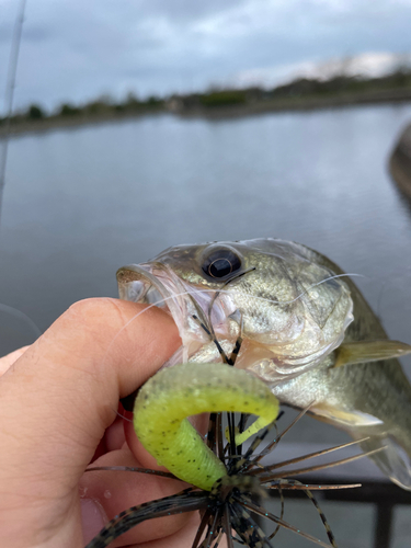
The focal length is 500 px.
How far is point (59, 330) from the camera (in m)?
0.151
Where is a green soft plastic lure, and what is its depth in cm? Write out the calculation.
Location: (192, 400)
Edges: (143, 444), (262, 381)
Size in the image = √((262 − 143)² + (444 − 381)²) = 135 px
True size ≈ 3.4 cm
Distance from the camera = focal length × true size / size in the image = 500 × 3.4 / 135 = 12.6 cm
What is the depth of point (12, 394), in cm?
14.4
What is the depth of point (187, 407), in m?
0.124
